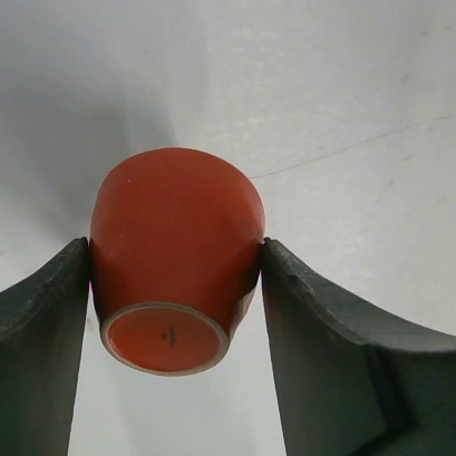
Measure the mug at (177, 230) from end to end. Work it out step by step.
Physical size: about 7.1 cm
Endpoints: (177, 148), (177, 375)
Apparent size = 375 - 148 = 227 px
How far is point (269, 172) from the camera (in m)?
0.207
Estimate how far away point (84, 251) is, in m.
0.130
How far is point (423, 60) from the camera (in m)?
0.202
